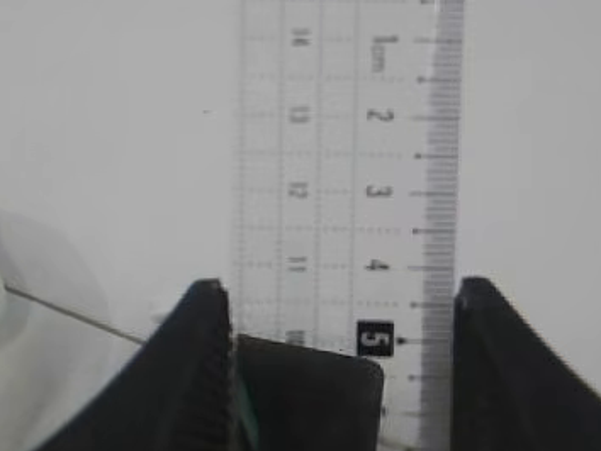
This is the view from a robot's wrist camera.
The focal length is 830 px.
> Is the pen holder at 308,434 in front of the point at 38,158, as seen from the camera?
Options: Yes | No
Yes
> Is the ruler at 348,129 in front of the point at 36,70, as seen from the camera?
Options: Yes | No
Yes
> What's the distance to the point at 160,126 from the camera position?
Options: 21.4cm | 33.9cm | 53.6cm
53.6cm
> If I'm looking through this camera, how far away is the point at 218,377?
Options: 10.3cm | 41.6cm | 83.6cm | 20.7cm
10.3cm
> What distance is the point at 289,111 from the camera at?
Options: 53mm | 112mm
112mm
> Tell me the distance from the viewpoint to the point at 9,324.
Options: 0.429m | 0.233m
0.429m
